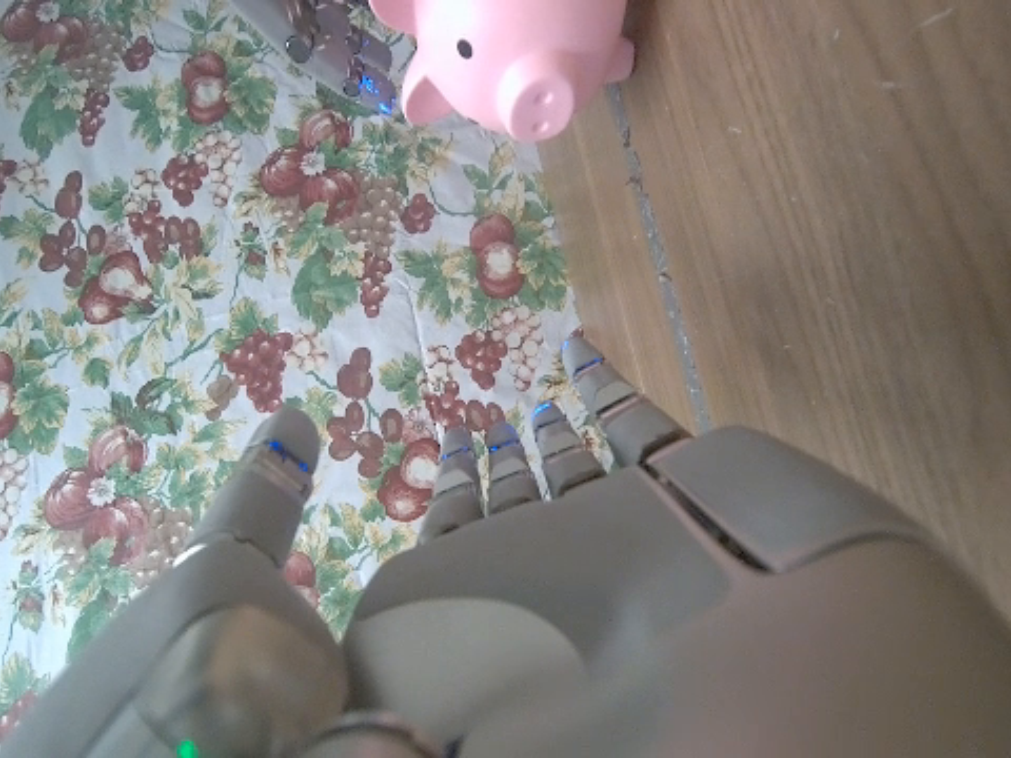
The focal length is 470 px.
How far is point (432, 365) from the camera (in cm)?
54.2
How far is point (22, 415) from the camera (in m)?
0.54
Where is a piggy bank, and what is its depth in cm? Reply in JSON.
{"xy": [517, 60], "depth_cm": 21.0}
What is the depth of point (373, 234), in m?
0.56
